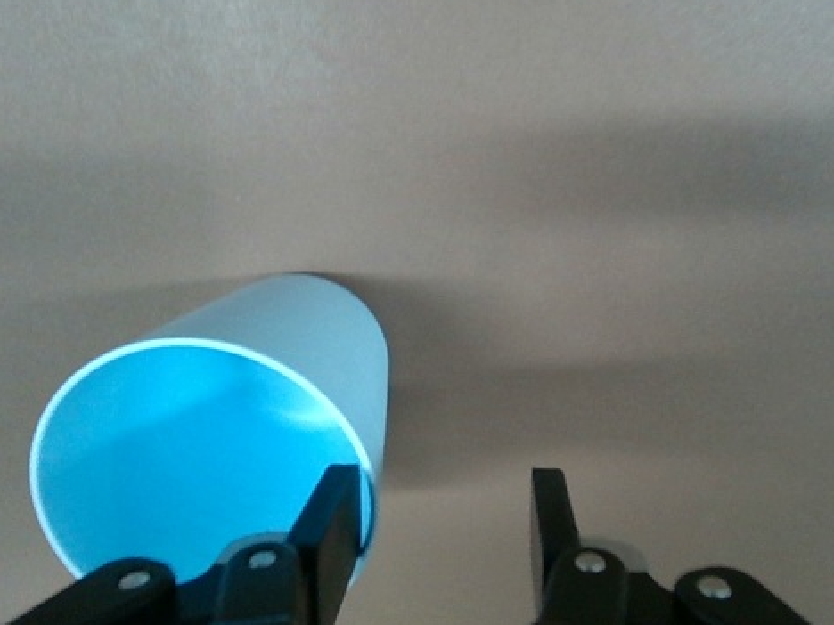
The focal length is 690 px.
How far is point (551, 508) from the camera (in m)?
0.140
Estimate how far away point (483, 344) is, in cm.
23.1
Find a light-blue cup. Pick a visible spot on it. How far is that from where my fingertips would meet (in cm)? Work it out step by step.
Where the fingertips would meet: pixel (443, 530), depth ≈ 16.4 cm
Light-blue cup: pixel (189, 444), depth ≈ 20.3 cm
Ahead = object depth - fingertip depth = 20.3 - 16.4 = 3.9 cm
Right of the fingertips ≈ -7.7 cm
Down from the fingertips ≈ -1.1 cm
Straight-line distance = √(ahead² + right² + down²) = √(3.9² + (-7.7)² + (-1.1)²) = 8.7 cm
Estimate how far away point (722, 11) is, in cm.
20.4
